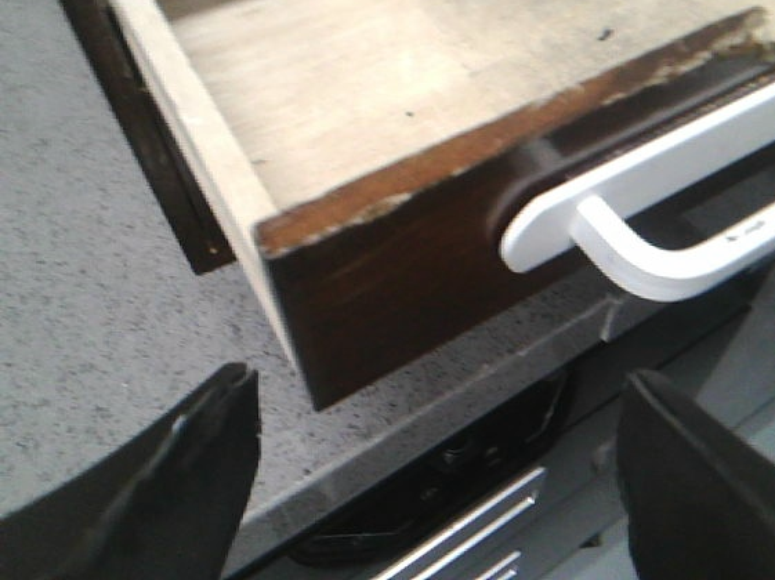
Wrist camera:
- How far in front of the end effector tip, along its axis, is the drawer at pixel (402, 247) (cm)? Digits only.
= 4.0
